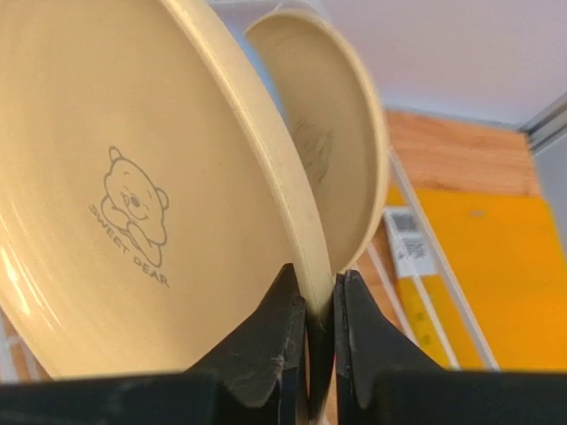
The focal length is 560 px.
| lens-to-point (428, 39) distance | 54.8 centimeters. |
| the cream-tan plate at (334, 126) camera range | 40.0 centimeters. |
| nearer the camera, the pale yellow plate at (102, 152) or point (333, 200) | The pale yellow plate at (102, 152). |
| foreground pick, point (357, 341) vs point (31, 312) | Point (357, 341). |
